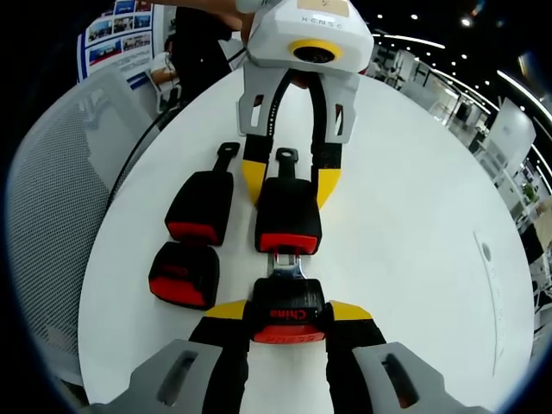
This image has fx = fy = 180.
Q1. Depth to the point at (315, 228), please. Measure in inches. Return JSON.
A1. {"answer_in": 6}

Q2. Depth difference? the point at (385, 170) vs. the point at (225, 279). Measure in inches. Return JSON.
A2. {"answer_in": 4}

Q3. Distance of the point at (293, 122) from the lens? Measure in inches. Return JSON.
A3. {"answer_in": 12}

Q4. Estimate the camera's range to the point at (366, 80). Measure in inches. Return JSON.
A4. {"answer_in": 34}

Q5. depth from camera for the point at (130, 197)
Measure in inches. Return JSON.
A5. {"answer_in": 7}

Q6. The point at (378, 173) — depth? Measure in inches. Return JSON.
A6. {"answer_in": 10}

